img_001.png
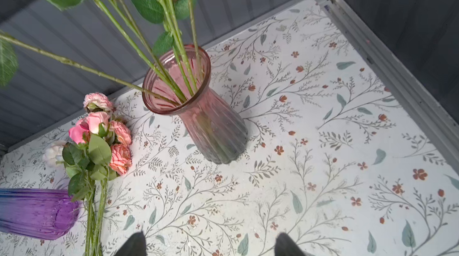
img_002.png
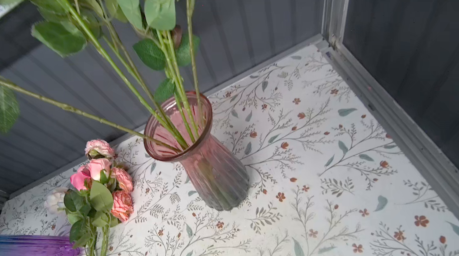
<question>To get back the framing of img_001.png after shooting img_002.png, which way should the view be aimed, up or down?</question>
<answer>down</answer>
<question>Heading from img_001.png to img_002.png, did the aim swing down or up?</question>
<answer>up</answer>
